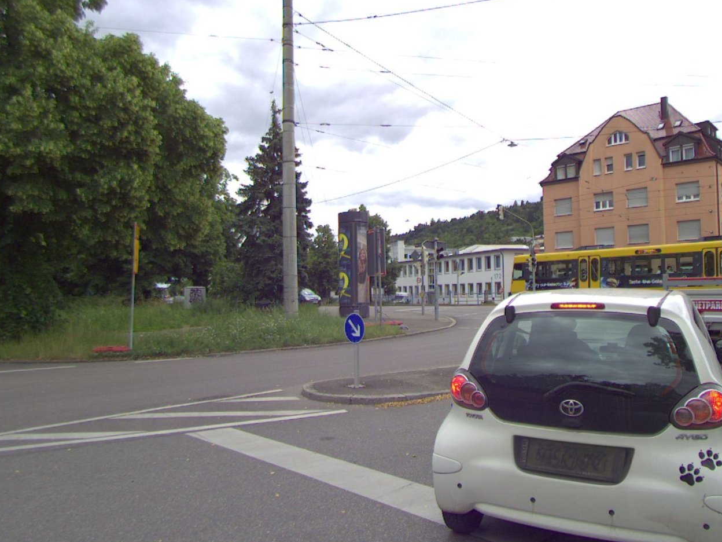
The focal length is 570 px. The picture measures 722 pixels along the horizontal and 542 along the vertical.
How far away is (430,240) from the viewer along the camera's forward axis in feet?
81.1

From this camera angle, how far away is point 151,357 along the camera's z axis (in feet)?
46.1

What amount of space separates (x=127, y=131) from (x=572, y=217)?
4772 cm

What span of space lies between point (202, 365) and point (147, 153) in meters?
7.23

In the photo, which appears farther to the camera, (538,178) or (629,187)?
(538,178)

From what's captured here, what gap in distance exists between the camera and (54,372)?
10628 millimetres

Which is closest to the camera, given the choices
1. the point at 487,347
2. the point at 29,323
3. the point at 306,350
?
the point at 487,347

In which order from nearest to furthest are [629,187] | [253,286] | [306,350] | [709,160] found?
1. [306,350]
2. [253,286]
3. [709,160]
4. [629,187]

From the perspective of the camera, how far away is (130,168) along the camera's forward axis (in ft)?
50.9

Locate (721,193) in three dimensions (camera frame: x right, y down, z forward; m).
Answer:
(32.34, -6.65, 50.00)

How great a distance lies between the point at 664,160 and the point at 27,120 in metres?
49.7

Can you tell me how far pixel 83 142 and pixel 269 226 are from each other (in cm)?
1758

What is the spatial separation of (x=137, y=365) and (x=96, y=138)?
6.99 meters

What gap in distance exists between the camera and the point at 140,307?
28.7 meters

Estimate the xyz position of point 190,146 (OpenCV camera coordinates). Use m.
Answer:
(-5.60, -3.93, 18.91)

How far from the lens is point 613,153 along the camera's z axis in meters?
52.0

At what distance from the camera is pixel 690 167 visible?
4783 cm

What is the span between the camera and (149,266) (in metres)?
35.5

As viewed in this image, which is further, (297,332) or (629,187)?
(629,187)

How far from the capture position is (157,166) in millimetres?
18562

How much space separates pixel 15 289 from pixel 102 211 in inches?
135

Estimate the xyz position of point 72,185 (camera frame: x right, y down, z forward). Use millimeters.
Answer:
(-7501, -2146, 15087)
